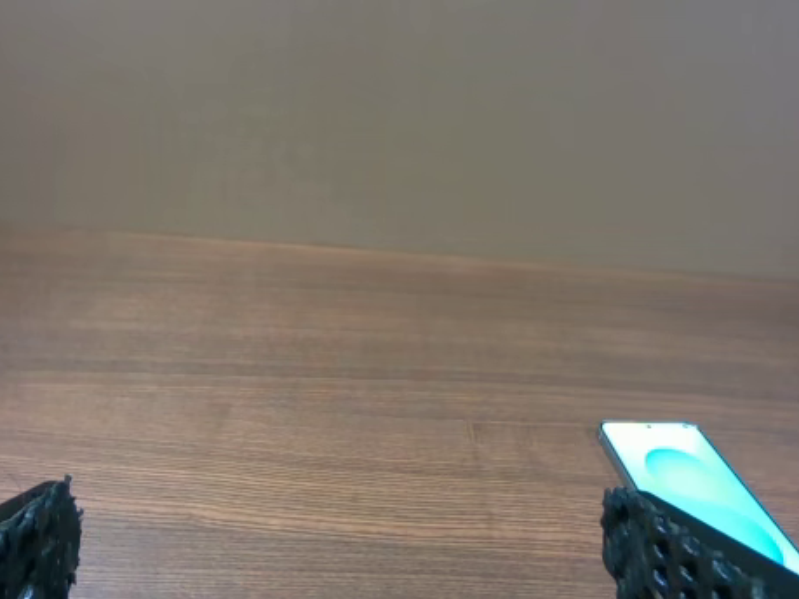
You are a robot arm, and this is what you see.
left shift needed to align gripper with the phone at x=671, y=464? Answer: no
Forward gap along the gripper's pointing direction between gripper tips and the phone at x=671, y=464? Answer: 0.202 m
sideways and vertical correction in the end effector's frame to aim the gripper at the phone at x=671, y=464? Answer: right: 0.198 m; down: 0.164 m
